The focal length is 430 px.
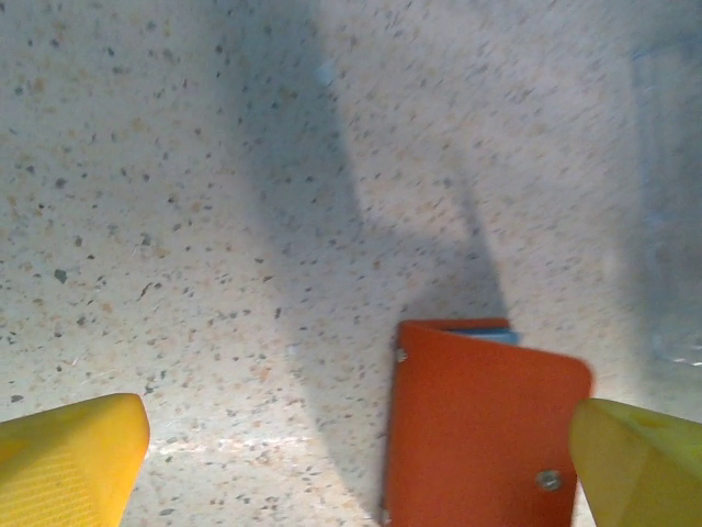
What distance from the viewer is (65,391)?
0.137 meters

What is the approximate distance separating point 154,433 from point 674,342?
1.106 ft

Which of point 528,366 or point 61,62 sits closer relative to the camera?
point 61,62

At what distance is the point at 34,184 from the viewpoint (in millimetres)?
129

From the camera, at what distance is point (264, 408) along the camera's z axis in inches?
6.63

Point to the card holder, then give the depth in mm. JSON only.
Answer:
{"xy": [472, 428], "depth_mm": 169}

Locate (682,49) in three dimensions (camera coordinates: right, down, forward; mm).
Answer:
(214, -137, 273)

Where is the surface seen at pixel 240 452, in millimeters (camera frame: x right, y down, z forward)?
(-43, 74, 166)

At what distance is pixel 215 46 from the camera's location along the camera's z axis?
0.148 metres

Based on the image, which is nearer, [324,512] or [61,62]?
[61,62]

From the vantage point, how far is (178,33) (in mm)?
142

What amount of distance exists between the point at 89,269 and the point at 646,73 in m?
0.315

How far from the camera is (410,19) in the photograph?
0.182 meters

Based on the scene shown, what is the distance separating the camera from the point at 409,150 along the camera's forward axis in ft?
0.615

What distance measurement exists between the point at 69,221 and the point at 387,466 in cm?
16.3

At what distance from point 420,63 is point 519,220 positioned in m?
0.094

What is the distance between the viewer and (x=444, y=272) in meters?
0.202

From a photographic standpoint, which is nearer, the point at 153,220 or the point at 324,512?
the point at 153,220
